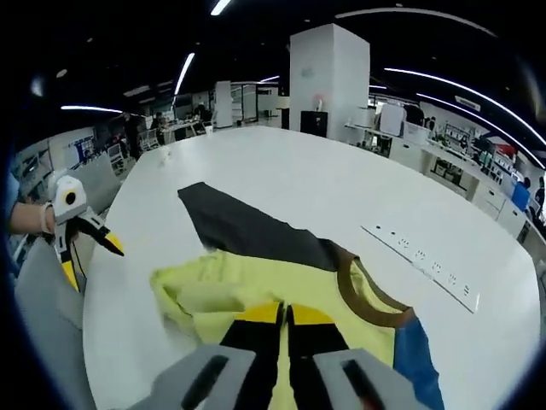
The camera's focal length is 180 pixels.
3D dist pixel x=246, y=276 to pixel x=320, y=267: 10.3 centimetres.
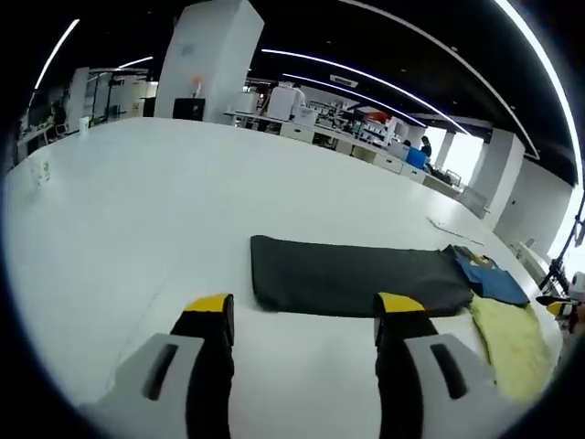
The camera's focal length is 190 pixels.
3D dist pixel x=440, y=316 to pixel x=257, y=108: 249.3 centimetres.
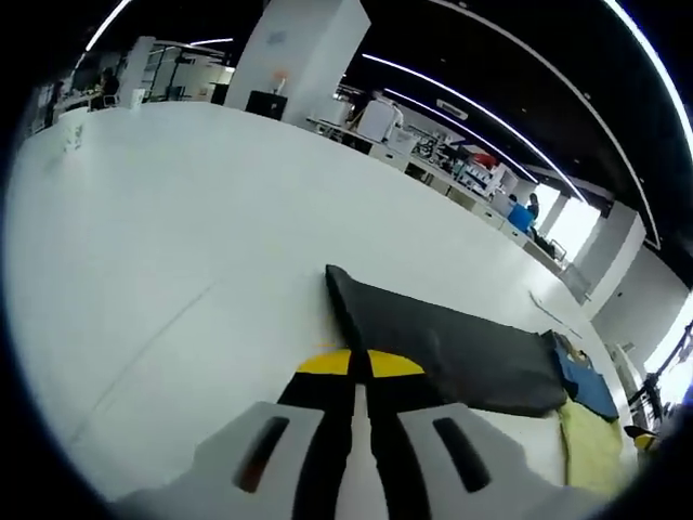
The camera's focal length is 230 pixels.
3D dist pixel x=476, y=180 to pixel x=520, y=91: 341.4 centimetres.
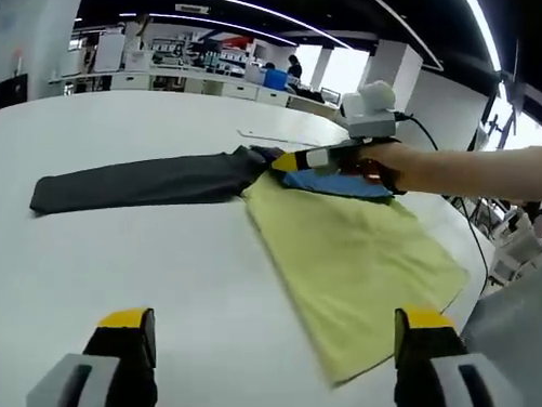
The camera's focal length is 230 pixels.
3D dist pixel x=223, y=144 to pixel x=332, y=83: 617.8 centimetres.
